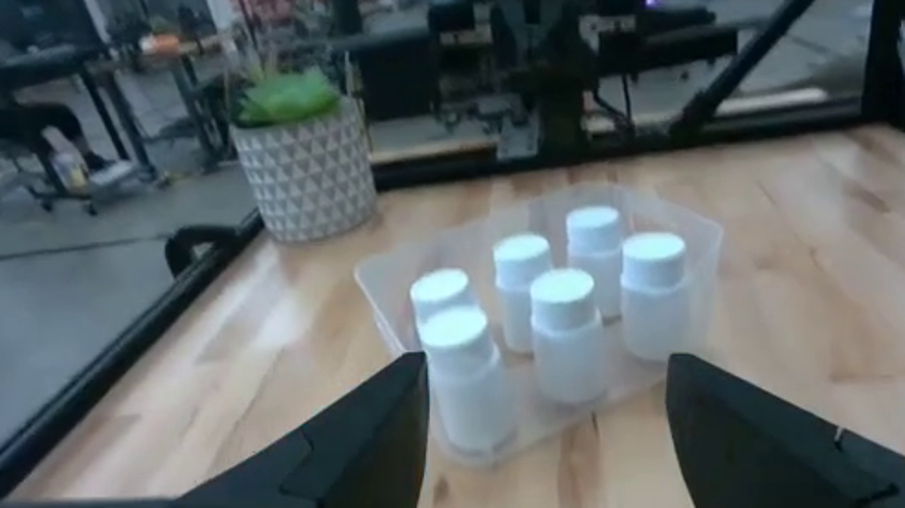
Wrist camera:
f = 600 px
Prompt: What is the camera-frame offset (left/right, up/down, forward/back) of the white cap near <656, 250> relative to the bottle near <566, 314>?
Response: right: 2.2in; up: 1.5in; forward: 0.9in

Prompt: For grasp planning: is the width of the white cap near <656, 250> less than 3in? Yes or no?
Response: yes

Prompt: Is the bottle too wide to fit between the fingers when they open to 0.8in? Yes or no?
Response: yes

